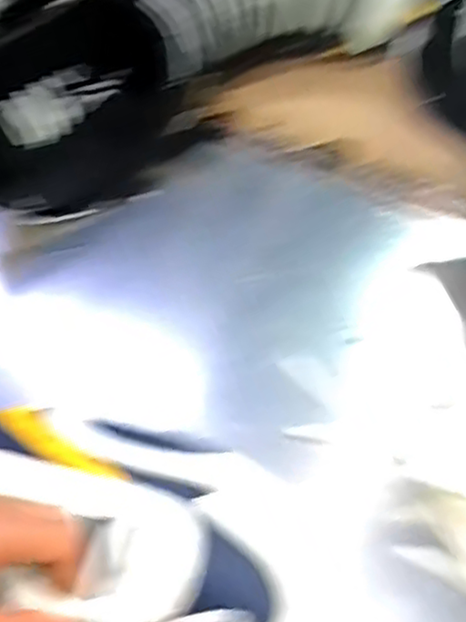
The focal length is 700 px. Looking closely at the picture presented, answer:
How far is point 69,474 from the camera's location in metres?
0.374

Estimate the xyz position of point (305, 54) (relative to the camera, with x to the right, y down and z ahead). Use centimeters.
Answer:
(7.4, -26.3, 70.0)

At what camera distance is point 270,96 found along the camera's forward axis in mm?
696

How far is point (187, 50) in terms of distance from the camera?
1.934 feet

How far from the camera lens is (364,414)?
0.460m

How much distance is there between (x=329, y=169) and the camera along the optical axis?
0.611 meters

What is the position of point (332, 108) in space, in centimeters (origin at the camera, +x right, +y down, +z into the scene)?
(9.7, -19.7, 67.1)

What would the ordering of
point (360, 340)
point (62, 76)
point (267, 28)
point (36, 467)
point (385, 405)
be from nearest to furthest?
point (36, 467)
point (385, 405)
point (360, 340)
point (62, 76)
point (267, 28)

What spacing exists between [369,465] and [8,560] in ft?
0.699

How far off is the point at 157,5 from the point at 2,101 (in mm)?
155

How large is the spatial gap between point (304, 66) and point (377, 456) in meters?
0.433

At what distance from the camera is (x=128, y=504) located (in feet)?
1.229

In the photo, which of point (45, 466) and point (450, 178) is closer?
point (45, 466)

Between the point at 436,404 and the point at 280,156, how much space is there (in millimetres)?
284

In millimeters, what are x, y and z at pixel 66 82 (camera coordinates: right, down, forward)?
(-149, -205, 609)

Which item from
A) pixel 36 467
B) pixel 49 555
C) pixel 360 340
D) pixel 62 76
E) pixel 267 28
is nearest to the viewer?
pixel 49 555

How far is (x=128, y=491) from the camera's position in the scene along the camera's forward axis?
378 mm

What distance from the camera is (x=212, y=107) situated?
0.667 meters

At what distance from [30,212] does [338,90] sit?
1.073ft

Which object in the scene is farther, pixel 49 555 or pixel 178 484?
pixel 178 484

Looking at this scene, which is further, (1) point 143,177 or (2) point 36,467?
(1) point 143,177

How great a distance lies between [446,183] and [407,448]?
10.50 inches

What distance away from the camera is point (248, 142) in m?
0.646
